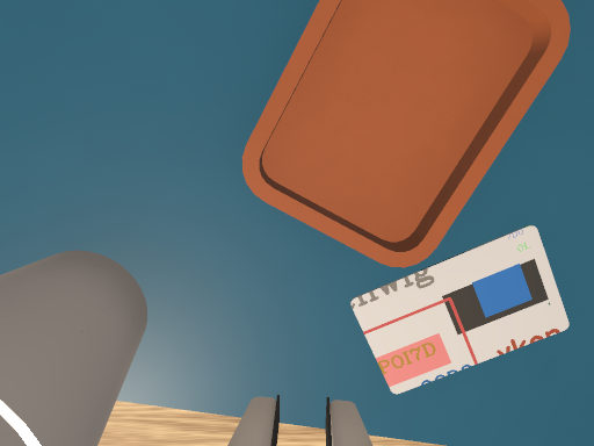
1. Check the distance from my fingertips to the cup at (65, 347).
0.071 metres
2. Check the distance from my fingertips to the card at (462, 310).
0.108 metres
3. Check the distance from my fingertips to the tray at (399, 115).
0.115 metres
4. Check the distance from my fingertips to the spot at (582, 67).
0.165 metres
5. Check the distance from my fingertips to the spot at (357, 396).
0.102 metres
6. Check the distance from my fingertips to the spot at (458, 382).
0.120 metres
